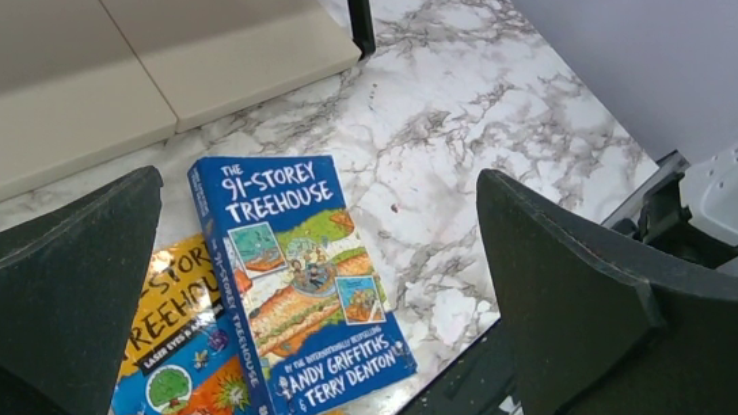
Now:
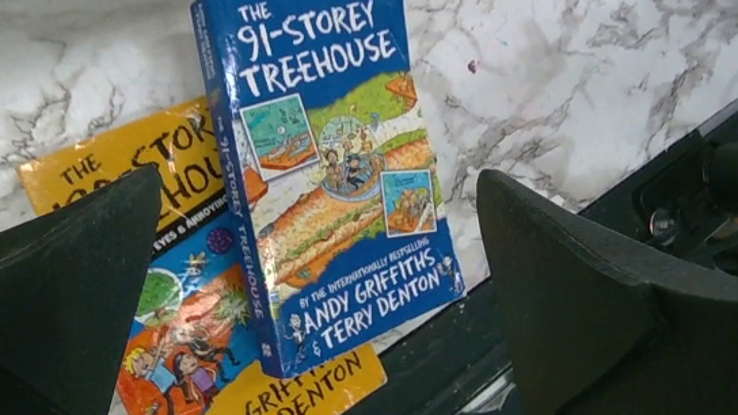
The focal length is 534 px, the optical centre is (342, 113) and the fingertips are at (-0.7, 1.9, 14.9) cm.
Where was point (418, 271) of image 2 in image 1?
[376, 352]
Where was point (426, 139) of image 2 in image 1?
[366, 254]
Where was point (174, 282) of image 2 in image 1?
[184, 376]
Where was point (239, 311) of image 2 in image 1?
[237, 398]
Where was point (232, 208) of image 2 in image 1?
[227, 304]
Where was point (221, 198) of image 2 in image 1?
[217, 306]
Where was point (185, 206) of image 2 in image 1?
[189, 315]
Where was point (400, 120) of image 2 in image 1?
[344, 241]
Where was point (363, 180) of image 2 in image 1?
[322, 282]
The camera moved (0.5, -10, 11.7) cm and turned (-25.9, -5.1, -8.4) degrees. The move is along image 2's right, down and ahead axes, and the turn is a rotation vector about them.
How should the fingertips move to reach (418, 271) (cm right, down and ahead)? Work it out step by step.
Same point in image 1: (376, 352)
Lens distortion: small
Corrected for the turn = (376, 352) rotated by (25.9, 5.1, 8.4) degrees = (404, 103)
Shift in y = 103 − 271 = -168 px
Pixels from centre = 103 − 113 = -10 px
Depth = (focal length × move down − pixels from centre × move ahead) ÷ shift = (534 × (-10) − (-10) × 11.7) ÷ (-168) = (-5340 − (-117)) ÷ (-168) = -5223 ÷ (-168) = 31.1 cm
Right of the camera = (x − centre x) × depth ÷ focal length = (418 − 342) × 31.1 ÷ 534 = 4.4 cm
Down from the camera = (y − centre y) × depth ÷ focal length = (271 − 113) × 31.1 ÷ 534 = 9.2 cm
Offset = (right, down, depth) − fingertips = (4.4, 9.2, 31.1) − (-0.7, 1.9, 14.9) = (5.1, 7.3, 16.2) cm
Would the fingertips close on that exact spot? no
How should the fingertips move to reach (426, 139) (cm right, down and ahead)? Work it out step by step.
Same point in image 1: (366, 254)
Lens distortion: small
Corrected for the turn = (366, 254) rotated by (25.9, 5.1, 8.4) degrees = (411, 15)
Shift in y = 15 − 139 = -124 px
Pixels from centre = 15 − 113 = -98 px
Depth = (focal length × move down − pixels from centre × move ahead) ÷ shift = (534 × (-10) − (-98) × 11.7) ÷ (-124) = (-5340 − (-1146.6)) ÷ (-124) = -4193.4 ÷ (-124) = 33.8 cm
Right of the camera = (x − centre x) × depth ÷ focal length = (426 − 342) × 33.8 ÷ 534 = 5.3 cm
Down from the camera = (y − centre y) × depth ÷ focal length = (139 − 113) × 33.8 ÷ 534 = 1.6 cm
Offset = (right, down, depth) − fingertips = (5.3, 1.6, 33.8) − (-0.7, 1.9, 14.9) = (6.0, -0.3, 18.9) cm
Would the fingertips close on that exact spot? no
